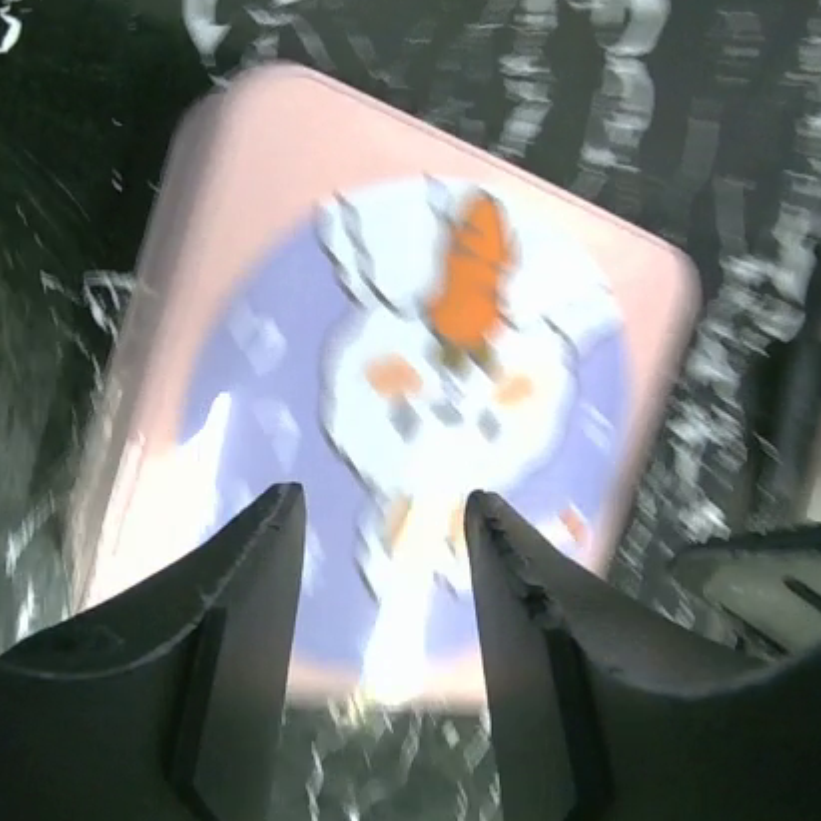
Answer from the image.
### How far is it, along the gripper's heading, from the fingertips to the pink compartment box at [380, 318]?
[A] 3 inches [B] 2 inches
A

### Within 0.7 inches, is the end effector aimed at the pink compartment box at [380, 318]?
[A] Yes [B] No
B

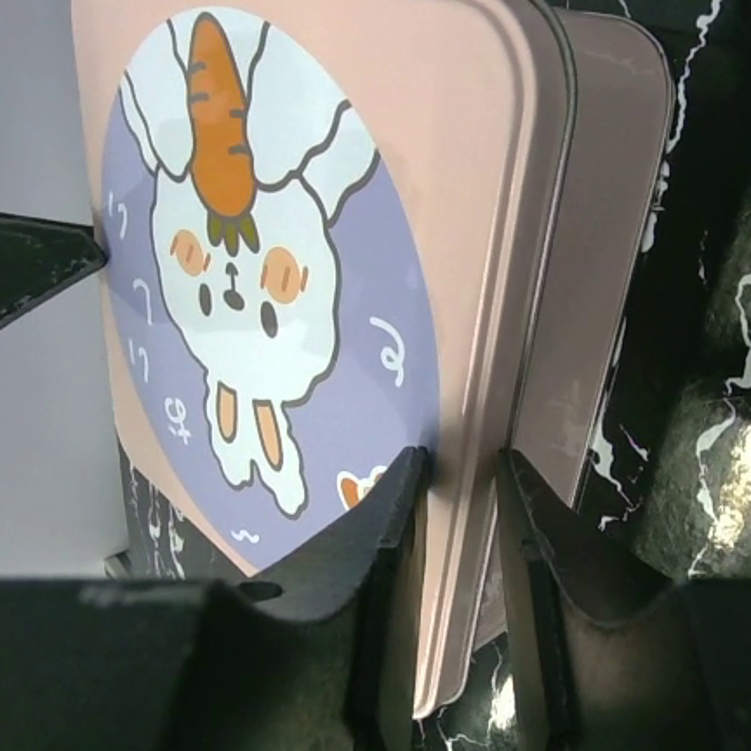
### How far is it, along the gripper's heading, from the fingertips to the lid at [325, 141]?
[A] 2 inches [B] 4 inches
A

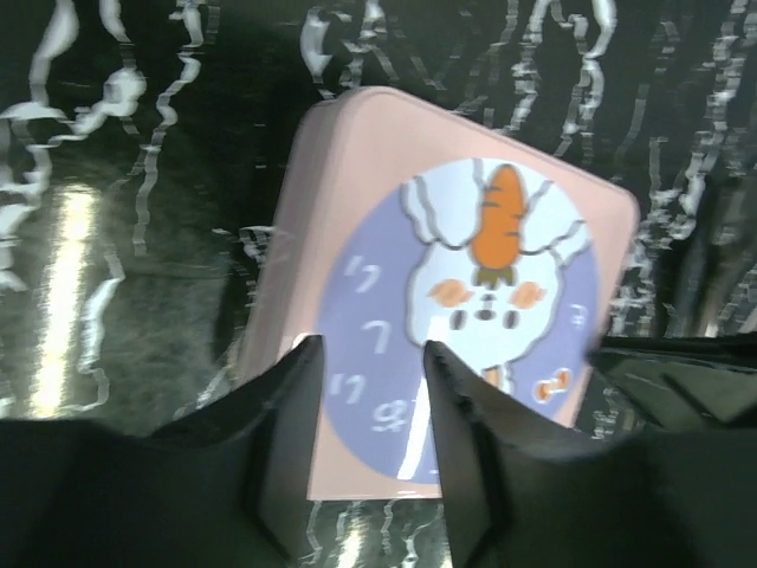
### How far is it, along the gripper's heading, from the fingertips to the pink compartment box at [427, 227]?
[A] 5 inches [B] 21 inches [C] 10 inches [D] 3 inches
D

